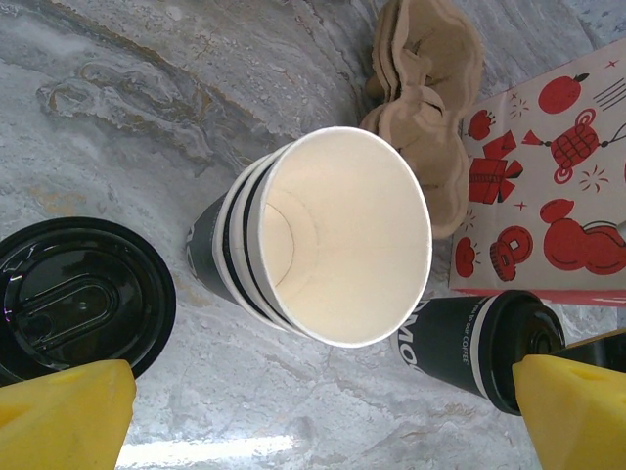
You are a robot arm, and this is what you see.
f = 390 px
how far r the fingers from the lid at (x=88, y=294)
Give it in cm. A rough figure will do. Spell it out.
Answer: sixteen centimetres
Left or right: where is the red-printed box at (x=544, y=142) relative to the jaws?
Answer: right
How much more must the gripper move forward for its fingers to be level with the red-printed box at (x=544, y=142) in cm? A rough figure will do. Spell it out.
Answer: twenty-eight centimetres
